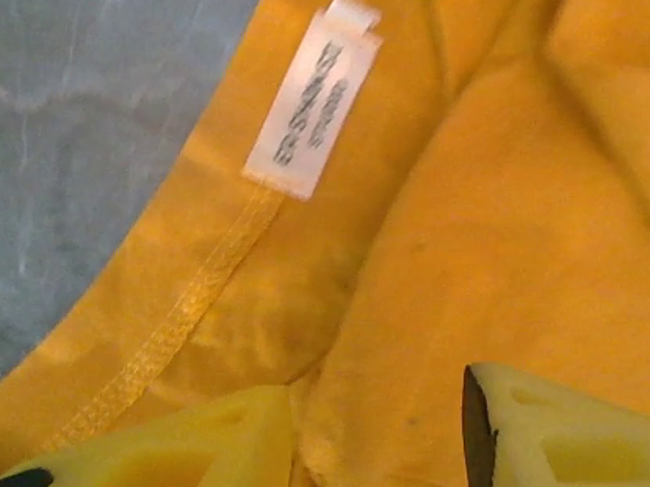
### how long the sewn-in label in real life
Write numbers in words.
five centimetres

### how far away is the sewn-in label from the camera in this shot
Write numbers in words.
fourteen centimetres

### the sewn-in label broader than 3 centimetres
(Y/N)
N

